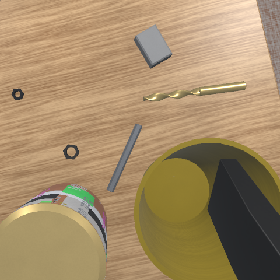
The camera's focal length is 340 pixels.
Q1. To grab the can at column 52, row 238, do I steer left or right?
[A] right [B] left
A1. [B] left

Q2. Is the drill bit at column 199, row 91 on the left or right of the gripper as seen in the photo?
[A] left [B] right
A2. [B] right

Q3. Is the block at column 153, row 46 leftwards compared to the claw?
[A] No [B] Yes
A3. [A] No

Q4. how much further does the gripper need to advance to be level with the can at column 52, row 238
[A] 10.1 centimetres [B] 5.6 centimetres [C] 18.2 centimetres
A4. [B] 5.6 centimetres

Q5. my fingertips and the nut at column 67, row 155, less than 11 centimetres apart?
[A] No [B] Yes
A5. [A] No

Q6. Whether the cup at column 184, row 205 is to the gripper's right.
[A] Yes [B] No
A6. [A] Yes

